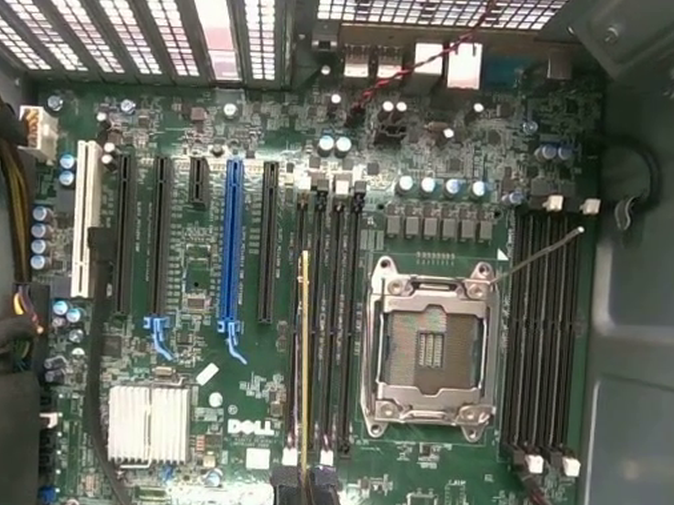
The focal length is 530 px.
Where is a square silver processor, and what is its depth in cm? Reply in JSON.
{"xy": [432, 327], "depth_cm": 29.8}
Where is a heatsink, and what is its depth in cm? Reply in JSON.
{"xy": [148, 415], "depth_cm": 29.8}
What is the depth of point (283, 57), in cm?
26.1
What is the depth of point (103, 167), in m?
0.30
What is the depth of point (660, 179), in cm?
25.5
